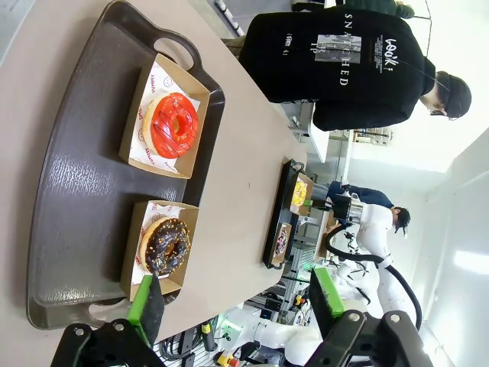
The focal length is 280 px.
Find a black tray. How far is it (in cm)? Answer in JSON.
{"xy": [89, 190], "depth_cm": 30.1}
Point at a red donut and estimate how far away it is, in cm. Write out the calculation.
Pixel: (170, 124)
Opposite edges: (170, 93), (170, 157)
Apparent span = 157 - 93 = 64 px
Physical span: about 8.8 cm
Distance from the camera = focal length * physical span / apparent span = 280 * 8.8 / 64 = 38.5 cm
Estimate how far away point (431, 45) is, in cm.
257.1
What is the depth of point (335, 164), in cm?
418.5
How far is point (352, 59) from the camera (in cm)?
75.5
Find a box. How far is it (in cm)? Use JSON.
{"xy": [162, 76], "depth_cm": 35.7}
